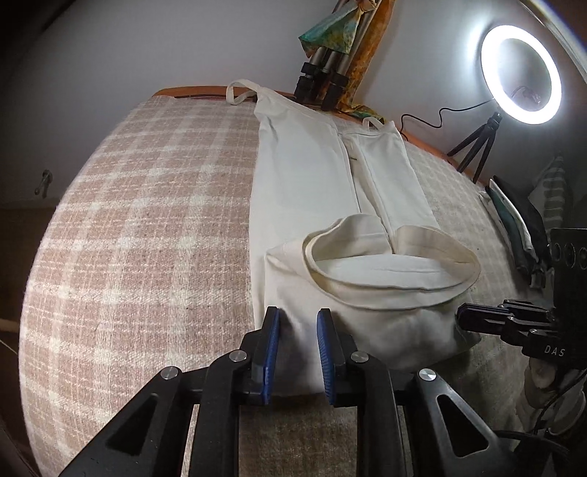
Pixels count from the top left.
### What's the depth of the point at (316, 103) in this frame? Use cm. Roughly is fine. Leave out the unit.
32

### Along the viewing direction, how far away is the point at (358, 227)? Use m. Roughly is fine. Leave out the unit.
0.14

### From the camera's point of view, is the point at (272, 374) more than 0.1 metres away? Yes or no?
No.

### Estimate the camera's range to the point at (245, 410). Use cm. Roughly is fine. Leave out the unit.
10

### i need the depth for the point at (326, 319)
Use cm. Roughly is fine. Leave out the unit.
10

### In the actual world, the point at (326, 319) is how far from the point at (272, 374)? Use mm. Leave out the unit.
39

